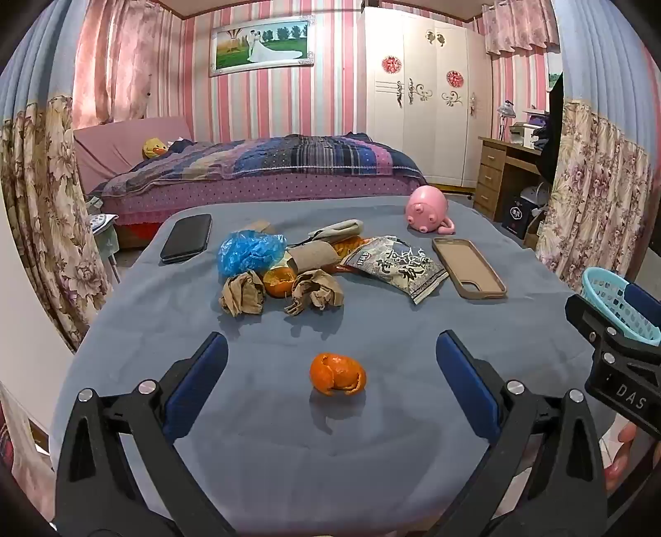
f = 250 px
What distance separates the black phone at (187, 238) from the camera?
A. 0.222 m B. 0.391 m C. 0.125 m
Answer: B.
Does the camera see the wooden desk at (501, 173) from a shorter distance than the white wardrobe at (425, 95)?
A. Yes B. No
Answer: A.
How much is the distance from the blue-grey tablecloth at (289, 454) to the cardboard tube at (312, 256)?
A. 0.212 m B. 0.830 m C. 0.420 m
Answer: A.
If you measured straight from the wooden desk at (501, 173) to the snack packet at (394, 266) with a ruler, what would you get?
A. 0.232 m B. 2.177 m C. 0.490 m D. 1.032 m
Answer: B.
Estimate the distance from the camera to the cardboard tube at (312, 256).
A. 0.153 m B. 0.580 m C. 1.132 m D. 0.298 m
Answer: D.
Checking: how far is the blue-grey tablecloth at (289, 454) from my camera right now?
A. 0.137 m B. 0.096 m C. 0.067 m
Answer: A.
